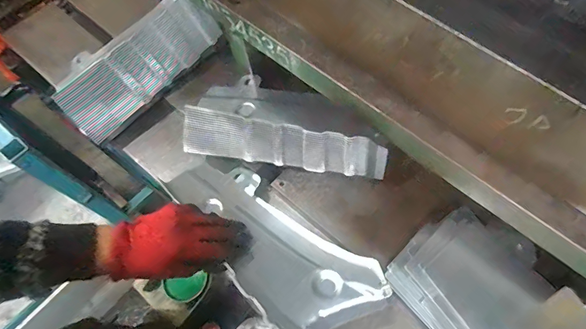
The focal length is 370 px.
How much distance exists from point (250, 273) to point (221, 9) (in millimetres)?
354

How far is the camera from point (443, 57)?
34.3 centimetres

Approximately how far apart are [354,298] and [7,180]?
1.146 metres

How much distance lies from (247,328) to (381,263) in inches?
9.03

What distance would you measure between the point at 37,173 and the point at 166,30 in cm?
40.8

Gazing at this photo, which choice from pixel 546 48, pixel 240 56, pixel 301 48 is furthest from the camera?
pixel 240 56

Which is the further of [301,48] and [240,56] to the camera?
[240,56]

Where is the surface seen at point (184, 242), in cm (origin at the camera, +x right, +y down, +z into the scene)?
(-11.1, 8.2, 40.0)

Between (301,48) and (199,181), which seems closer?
(301,48)

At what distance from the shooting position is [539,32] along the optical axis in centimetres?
28.6

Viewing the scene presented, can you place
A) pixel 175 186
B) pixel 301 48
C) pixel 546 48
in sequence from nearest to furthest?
pixel 546 48, pixel 301 48, pixel 175 186

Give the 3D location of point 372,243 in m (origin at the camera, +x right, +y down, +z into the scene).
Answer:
(0.113, 0.111, 0.516)

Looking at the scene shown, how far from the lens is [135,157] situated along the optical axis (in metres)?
0.634

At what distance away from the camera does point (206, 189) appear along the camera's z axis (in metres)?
0.530

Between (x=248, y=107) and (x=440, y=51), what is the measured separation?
297 mm

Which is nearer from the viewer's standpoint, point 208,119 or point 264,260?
point 264,260

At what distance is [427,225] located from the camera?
51.0cm

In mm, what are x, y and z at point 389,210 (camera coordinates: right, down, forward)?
(141, 68, 534)

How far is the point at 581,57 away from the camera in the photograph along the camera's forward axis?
0.272m

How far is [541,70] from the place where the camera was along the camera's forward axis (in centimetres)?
29.4

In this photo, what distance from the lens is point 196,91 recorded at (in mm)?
660

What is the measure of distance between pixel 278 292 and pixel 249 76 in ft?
1.100

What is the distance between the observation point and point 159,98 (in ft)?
2.171
